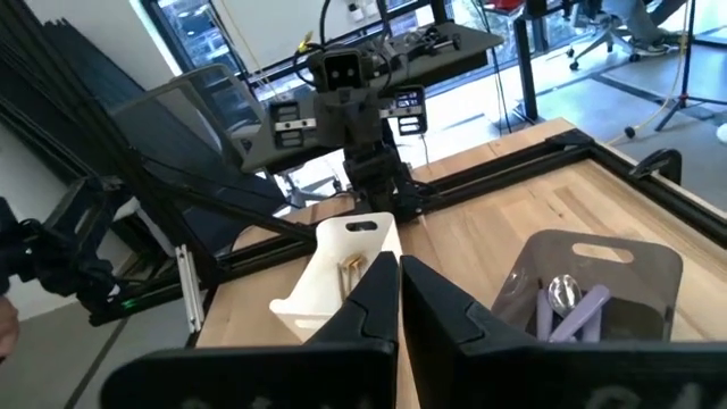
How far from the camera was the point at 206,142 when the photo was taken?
2.077 m

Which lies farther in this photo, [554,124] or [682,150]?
[682,150]

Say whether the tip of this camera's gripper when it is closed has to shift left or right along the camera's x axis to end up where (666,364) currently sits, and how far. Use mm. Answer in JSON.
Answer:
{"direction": "right", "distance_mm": 18}

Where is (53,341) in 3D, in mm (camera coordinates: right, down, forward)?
(-2007, 870, 2302)

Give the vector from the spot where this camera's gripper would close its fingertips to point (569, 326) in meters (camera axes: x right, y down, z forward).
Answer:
(0.195, 0.108, 0.267)

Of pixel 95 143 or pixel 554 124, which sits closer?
pixel 95 143

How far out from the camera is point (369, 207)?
0.658 meters

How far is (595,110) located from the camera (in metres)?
2.448

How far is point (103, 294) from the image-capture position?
2.349 ft

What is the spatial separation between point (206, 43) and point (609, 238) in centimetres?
346.7

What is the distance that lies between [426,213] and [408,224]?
0.041 meters

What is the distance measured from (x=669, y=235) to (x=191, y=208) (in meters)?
0.744

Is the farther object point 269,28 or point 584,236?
point 269,28

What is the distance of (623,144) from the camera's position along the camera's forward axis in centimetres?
205.7

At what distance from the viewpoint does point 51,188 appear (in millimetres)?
2425

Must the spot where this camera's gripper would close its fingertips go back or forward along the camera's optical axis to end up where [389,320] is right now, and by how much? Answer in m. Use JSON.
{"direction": "back", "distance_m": 0.044}

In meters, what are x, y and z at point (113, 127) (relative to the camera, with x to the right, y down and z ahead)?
(-0.389, -0.115, 0.549)

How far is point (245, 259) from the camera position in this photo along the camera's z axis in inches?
28.67

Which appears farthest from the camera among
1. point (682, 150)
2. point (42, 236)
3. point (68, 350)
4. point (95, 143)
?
point (68, 350)

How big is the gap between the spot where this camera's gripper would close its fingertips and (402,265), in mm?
16

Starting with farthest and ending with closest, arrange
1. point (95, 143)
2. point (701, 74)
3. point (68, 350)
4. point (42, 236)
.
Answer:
1. point (701, 74)
2. point (68, 350)
3. point (42, 236)
4. point (95, 143)

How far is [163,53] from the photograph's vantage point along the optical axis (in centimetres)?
295.2

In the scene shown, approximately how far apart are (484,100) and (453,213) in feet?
9.068

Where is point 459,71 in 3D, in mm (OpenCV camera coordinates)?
(232, -347, 957)

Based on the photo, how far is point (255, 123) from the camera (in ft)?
6.745

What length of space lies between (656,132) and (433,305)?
2569 mm

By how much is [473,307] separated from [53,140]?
2.958m
